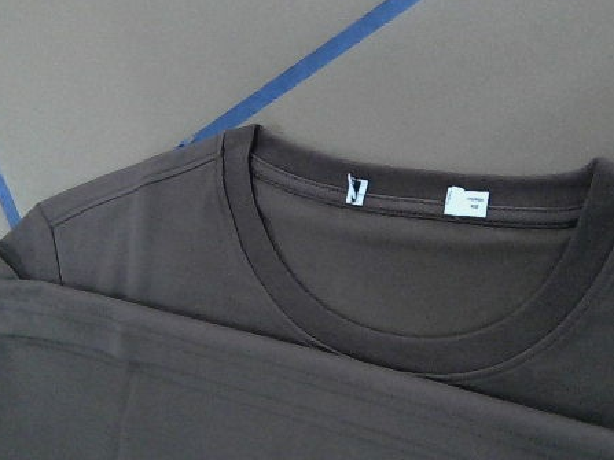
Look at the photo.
Quick one: depth of the collar @ [448, 356]? Use cm. Round it. Reply in plain English.
The collar @ [448, 356] has a depth from the camera of 30 cm.
Please report the distance between the lens and the spot at [392, 91]. Use cm. Round it. Reply in plain English.
The depth of the spot at [392, 91] is 31 cm.
Along the viewing direction, how far away is the spot at [294, 418]? Use cm. Round it. Reply in plain English.
The picture puts the spot at [294, 418] at a depth of 33 cm.
From where the camera is, is the spot at [485, 0] the more distant one compared to the spot at [224, 284]? Write 1 for yes and 0 for no.
0
how far away is the spot at [111, 155] from the collar @ [448, 356]
Use cm. Round it. Reply in plain English.
The collar @ [448, 356] and the spot at [111, 155] sit about 22 cm from each other.
Camera distance of the spot at [111, 155]? Use cm. Round it. Reply in plain English.
Relative to the camera, the spot at [111, 155] sits at a depth of 37 cm.
Which would the camera see as farther away: the spot at [223, 280] or the spot at [610, 138]? Reply in plain English.
Of the spot at [223, 280] and the spot at [610, 138], the more distant from the viewpoint is the spot at [223, 280].
